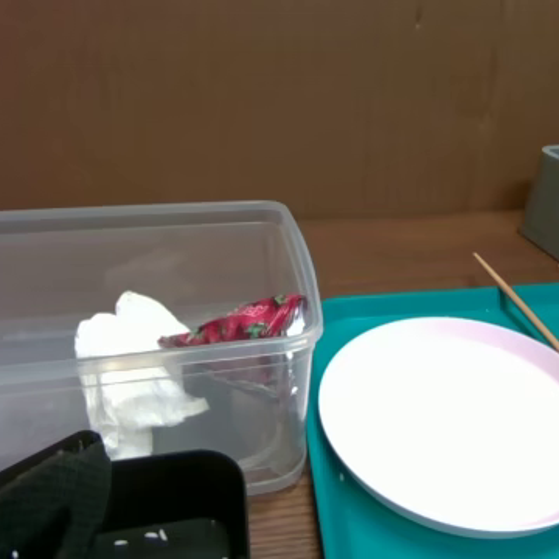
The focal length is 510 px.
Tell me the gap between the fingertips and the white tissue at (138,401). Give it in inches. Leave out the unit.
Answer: 7.0
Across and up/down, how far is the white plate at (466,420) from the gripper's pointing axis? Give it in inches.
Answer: right: 3.0 / down: 6.1
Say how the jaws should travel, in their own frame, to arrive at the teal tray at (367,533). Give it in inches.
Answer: right: 0.3 / down: 6.4 / forward: 4.2
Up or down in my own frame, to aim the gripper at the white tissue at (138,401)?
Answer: down
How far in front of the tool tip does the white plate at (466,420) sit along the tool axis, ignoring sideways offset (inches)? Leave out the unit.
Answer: 7.4
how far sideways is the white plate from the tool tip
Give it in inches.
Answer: right: 3.0
